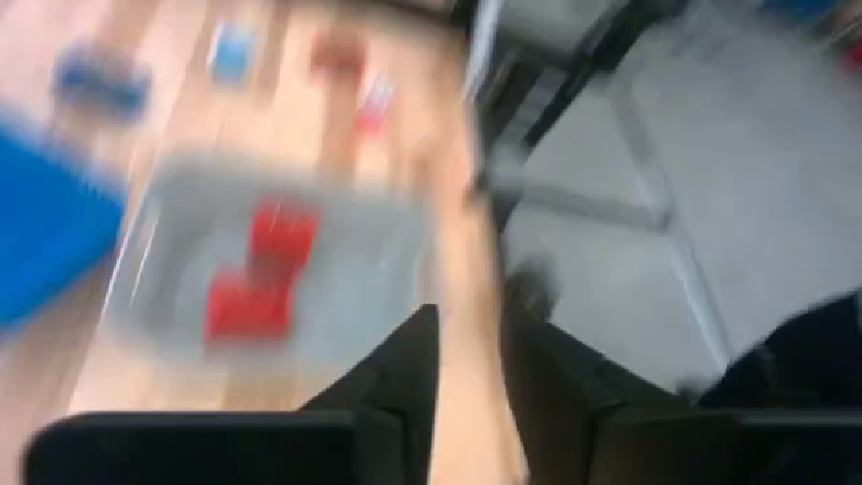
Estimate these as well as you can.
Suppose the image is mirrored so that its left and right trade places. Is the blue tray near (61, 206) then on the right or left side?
Right.
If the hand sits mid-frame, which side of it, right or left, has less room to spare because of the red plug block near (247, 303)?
Left.
